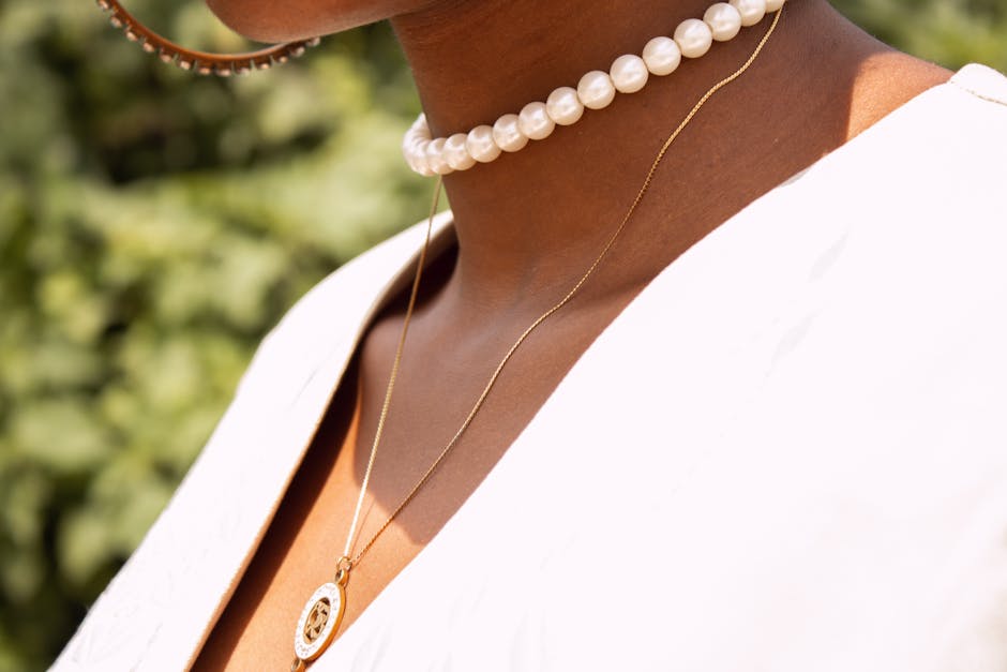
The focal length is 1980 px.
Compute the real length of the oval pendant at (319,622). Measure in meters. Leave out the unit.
0.022

